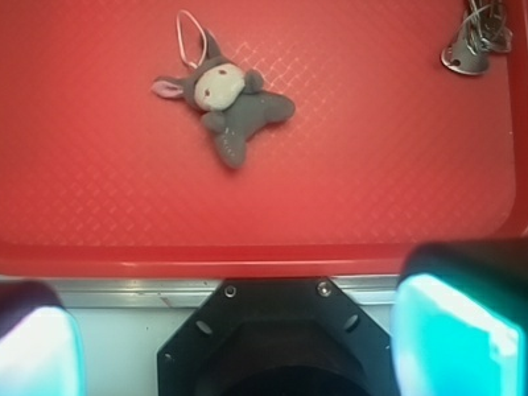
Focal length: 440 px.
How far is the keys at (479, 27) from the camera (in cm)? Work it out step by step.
Real size ≈ 3.6 cm
Opposite edges: (462, 21), (511, 40)
Size in the image = √((511 - 462)² + (40 - 21)²) = 53 px
Depth = focal length · real size / size in the image = 440 · 3.6 / 53 = 29.9 cm
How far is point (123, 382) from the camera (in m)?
0.283
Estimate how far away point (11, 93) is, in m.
0.297
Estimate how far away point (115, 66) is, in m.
0.300
